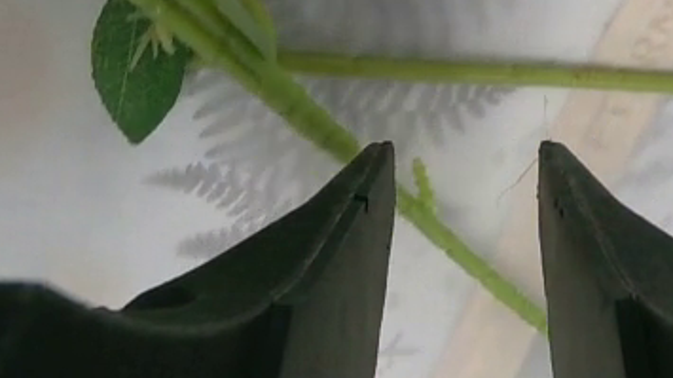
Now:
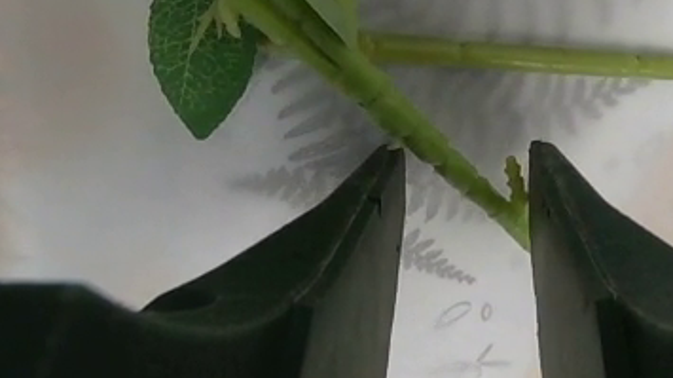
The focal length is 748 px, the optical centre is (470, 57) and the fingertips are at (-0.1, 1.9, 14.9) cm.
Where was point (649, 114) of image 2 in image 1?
[528, 111]
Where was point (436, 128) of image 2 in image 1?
[347, 130]
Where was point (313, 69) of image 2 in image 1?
[237, 81]
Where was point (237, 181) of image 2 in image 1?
[157, 177]
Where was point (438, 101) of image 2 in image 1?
[337, 103]
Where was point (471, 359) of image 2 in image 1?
[382, 348]
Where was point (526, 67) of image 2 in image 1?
[415, 72]
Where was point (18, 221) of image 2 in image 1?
out of view
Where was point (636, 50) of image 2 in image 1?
[511, 59]
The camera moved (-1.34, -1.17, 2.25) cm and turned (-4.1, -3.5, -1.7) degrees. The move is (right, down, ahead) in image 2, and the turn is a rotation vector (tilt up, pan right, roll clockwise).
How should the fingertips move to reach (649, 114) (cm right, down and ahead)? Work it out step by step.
In image 1: (528, 111)
Lens distortion: small
Corrected for the turn = (528, 111) rotated by (4.1, 3.5, 1.7) degrees = (573, 60)
Shift in x = 573 - 649 = -76 px
Pixels from centre = 573 - 470 = 103 px
Depth = (focal length · move right - pixels from centre · move ahead) / shift = (748 · (-1.34) - 103 · 2.25) / (-76) = (-1002.32 - 231.75) / (-76) = -1234.07 / (-76) = 16.2 cm
Right of the camera = (x - centre x) · depth / focal length = (649 - 470) · 16.2 / 748 = 3.9 cm
Down from the camera = (y - centre y) · depth / focal length = (114 - 57) · 16.2 / 748 = 1.2 cm
Offset = (right, down, depth) - fingertips = (3.9, 1.2, 16.2) - (-0.1, 1.9, 14.9) = (4.0, -0.7, 1.3) cm
Between the fingers? maybe
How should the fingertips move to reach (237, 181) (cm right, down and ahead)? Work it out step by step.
In image 1: (157, 177)
Lens distortion: small
Corrected for the turn = (157, 177) rotated by (4.1, 3.5, 1.7) degrees = (209, 112)
Shift in y = 112 - 181 = -69 px
Pixels from centre = 112 - 57 = 55 px
Depth = (focal length · move down - pixels from centre · move ahead) / shift = (748 · (-1.17) - 55 · 2.25) / (-69) = (-875.16 - 123.75) / (-69) = -998.91 / (-69) = 14.5 cm
Right of the camera = (x - centre x) · depth / focal length = (237 - 470) · 14.5 / 748 = -4.5 cm
Down from the camera = (y - centre y) · depth / focal length = (181 - 57) · 14.5 / 748 = 2.4 cm
Offset = (right, down, depth) - fingertips = (-4.5, 2.4, 14.5) - (-0.1, 1.9, 14.9) = (-4.4, 0.5, -0.4) cm
Between the fingers? maybe
